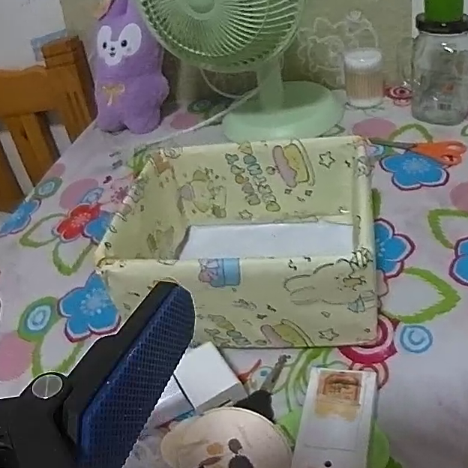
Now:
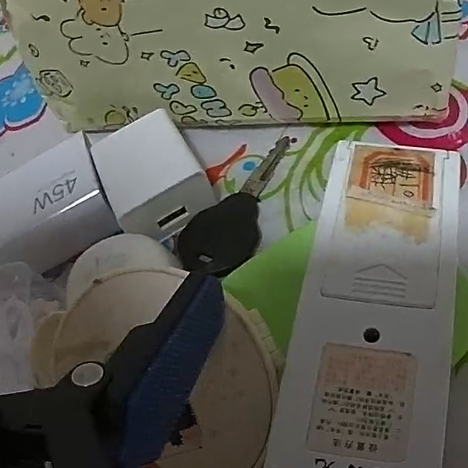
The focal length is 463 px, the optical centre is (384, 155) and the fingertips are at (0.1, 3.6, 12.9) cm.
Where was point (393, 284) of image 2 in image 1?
[338, 440]
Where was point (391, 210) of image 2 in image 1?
[338, 406]
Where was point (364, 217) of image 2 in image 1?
[324, 410]
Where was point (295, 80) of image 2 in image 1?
[286, 330]
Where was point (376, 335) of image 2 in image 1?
[329, 464]
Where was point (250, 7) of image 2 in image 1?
[258, 300]
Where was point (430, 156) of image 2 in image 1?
[359, 376]
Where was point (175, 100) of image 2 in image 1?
[217, 336]
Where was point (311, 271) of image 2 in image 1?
[299, 435]
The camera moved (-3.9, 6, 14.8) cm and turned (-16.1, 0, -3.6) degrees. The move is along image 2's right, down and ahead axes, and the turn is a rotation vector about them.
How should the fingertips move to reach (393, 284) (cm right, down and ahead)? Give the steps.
In image 1: (338, 440)
Lens distortion: too large to triangulate
Depth by eye ≈ 12.7 cm
Right of the camera = (x - centre x) × depth / focal length = (393 - 384) × 12.7 / 463 = 0.2 cm
Down from the camera = (y - centre y) × depth / focal length = (284 - 155) × 12.7 / 463 = 3.5 cm
Offset = (right, down, depth) - fingertips = (0.2, 3.5, 12.7) - (0.1, 3.6, 12.9) = (0.1, -0.1, -0.2) cm
Between the fingers? yes
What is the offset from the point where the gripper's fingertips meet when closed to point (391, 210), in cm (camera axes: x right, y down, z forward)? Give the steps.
In image 1: (338, 406)
Lens distortion: too large to triangulate
Depth by eye ≈ 14.3 cm
Right of the camera = (x - centre x) × depth / focal length = (391 - 384) × 14.3 / 463 = 0.2 cm
Down from the camera = (y - centre y) × depth / focal length = (210 - 155) × 14.3 / 463 = 1.7 cm
Offset = (right, down, depth) - fingertips = (0.2, 1.7, 14.3) - (0.1, 3.6, 12.9) = (0.1, -1.9, 1.4) cm
Between the fingers? no
